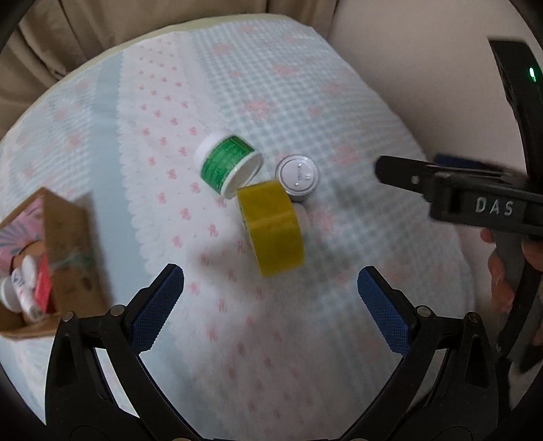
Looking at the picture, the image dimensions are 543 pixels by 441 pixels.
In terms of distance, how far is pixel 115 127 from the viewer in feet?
0.877

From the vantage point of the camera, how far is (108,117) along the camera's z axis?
271 millimetres

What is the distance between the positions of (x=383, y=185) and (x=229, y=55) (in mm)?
385

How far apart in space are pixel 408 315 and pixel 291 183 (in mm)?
190

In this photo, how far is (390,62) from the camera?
410 millimetres

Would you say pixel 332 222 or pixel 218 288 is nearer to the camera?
pixel 218 288

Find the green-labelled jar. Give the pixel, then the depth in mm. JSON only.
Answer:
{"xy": [227, 163], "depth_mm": 212}

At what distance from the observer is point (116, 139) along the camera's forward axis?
0.859 ft

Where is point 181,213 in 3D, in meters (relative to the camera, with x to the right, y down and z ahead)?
(-0.112, 0.006, 0.247)

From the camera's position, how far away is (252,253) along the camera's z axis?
0.244 metres

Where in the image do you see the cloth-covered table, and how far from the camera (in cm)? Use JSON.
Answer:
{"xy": [339, 119], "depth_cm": 31.8}

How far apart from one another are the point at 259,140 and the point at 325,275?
20.3 centimetres

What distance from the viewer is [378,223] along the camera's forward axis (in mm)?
268

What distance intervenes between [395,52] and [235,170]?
57.0 cm

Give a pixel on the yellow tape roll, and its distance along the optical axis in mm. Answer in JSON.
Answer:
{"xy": [272, 227], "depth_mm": 167}

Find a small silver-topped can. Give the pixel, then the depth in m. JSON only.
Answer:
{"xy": [298, 175], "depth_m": 0.238}

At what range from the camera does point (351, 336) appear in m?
0.217

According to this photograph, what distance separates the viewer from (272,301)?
0.228 m

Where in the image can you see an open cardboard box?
(68, 248)

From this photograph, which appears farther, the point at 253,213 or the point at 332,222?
the point at 332,222

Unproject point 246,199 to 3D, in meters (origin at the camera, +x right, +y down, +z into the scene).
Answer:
(-0.020, -0.007, 0.175)

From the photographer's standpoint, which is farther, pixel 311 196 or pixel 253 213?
pixel 311 196
